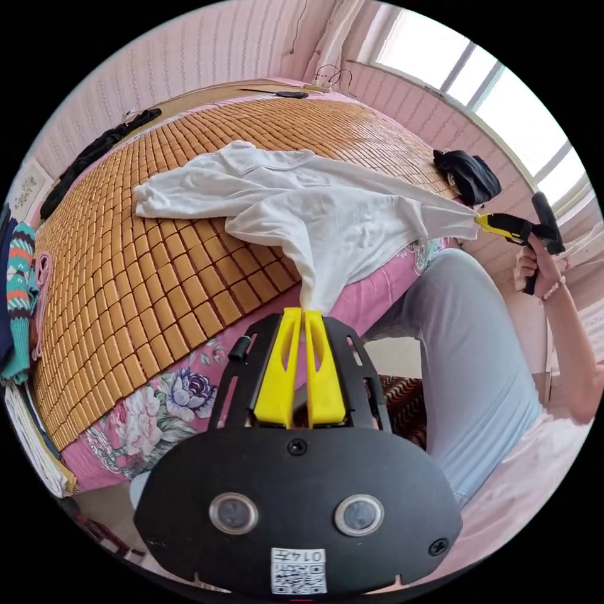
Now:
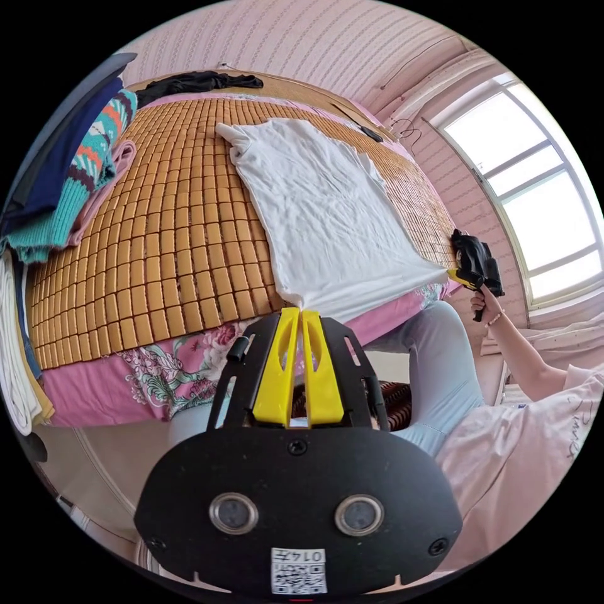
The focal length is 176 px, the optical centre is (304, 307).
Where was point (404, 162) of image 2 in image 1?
[344, 106]
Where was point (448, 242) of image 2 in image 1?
[433, 169]
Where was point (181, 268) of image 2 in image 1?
[83, 359]
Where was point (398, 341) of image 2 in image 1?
[404, 325]
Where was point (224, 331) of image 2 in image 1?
[122, 413]
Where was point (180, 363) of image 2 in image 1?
[112, 443]
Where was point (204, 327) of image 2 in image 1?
[109, 411]
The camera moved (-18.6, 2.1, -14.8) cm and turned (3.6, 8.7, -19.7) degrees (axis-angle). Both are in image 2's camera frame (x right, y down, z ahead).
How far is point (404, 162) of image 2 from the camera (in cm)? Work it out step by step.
Same point in image 1: (344, 106)
Lens distortion: too large to triangulate
Depth ≈ 81.3 cm
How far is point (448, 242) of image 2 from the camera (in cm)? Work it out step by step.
Same point in image 1: (433, 169)
Lens distortion: too large to triangulate
Depth ≈ 72.8 cm
